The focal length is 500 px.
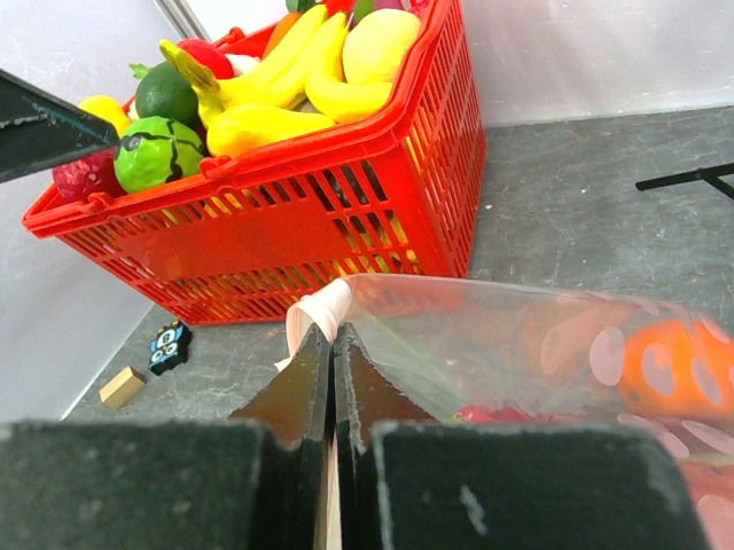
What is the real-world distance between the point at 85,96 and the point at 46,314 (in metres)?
0.33

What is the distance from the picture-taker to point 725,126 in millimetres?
504

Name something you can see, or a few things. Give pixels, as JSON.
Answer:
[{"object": "zipper", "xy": [319, 312]}]

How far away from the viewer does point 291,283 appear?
497 millimetres

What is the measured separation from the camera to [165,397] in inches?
23.34

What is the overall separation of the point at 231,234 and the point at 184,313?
0.22m

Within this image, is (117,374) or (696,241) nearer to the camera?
(696,241)

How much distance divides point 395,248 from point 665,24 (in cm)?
37.5

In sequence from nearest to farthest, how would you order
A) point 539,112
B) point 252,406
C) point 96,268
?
1. point 252,406
2. point 539,112
3. point 96,268

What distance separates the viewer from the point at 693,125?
52.3 cm

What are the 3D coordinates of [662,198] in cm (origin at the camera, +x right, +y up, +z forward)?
(27.5, 7.1, 47.7)

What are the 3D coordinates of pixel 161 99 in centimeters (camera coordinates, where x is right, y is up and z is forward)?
(-19.3, 16.5, 45.1)

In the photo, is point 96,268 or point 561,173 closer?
point 561,173

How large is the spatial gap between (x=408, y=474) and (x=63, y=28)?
33.62 inches

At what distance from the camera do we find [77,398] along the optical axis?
0.73 metres

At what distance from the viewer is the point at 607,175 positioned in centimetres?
52.5

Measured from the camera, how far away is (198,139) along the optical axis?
448mm

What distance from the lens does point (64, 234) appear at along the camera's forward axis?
48.8cm
